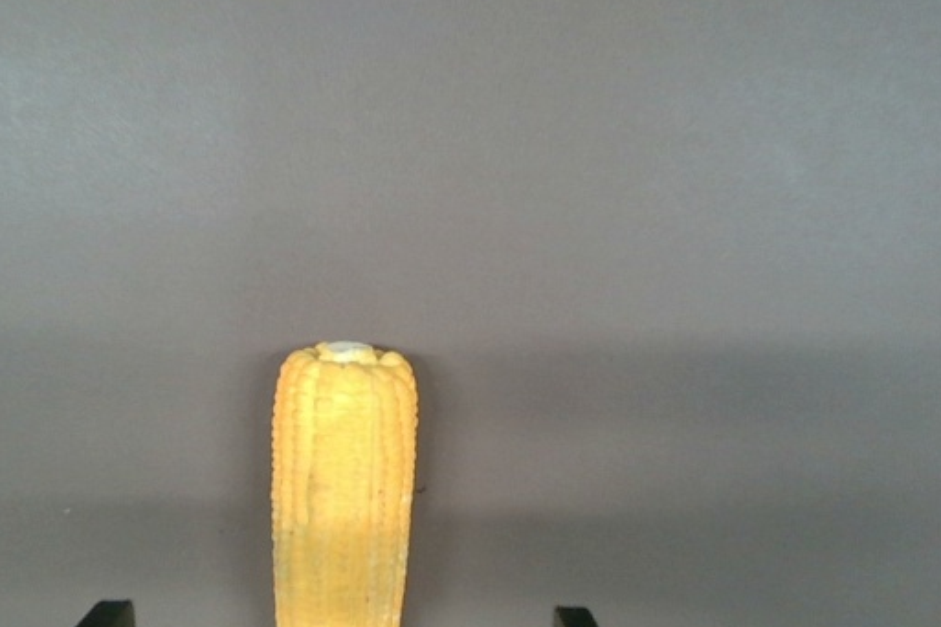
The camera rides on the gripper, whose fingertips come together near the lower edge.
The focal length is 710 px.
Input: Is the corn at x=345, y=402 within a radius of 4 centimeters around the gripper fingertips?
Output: no
